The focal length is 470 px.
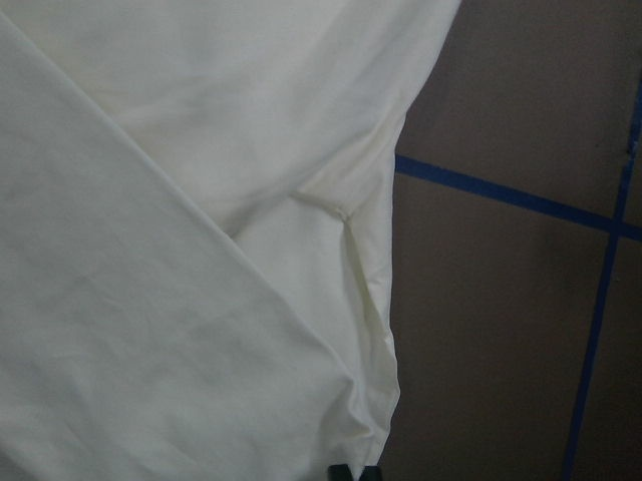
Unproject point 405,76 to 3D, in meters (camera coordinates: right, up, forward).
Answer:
(0.045, 0.090, 0.251)

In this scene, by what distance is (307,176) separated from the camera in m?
0.24

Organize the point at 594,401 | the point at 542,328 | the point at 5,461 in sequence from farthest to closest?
the point at 594,401 → the point at 542,328 → the point at 5,461

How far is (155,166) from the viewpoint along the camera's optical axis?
0.669ft

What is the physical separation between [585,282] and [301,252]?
0.21 m

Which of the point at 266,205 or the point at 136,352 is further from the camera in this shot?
the point at 266,205

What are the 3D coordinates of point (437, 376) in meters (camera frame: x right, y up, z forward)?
(0.071, -0.082, 0.286)

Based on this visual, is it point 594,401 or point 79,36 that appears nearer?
point 79,36

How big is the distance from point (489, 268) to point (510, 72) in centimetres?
12.3

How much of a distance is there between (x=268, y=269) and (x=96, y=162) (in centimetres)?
9.3

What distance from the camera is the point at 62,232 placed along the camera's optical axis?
0.19 meters

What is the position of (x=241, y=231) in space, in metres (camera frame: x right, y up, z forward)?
(-0.040, 0.006, 0.234)

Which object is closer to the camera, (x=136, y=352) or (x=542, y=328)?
(x=136, y=352)

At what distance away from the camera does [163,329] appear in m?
0.21

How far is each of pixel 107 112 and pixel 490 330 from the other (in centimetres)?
25.0

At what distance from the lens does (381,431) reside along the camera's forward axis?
9.97 inches

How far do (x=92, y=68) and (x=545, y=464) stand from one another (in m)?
0.37

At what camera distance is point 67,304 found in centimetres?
19.7

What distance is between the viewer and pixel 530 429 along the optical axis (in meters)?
0.32

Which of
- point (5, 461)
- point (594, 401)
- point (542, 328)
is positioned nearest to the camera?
point (5, 461)

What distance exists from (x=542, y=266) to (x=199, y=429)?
0.24 metres

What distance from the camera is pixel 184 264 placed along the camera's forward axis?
20.7 centimetres

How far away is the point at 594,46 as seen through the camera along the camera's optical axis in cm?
31.6
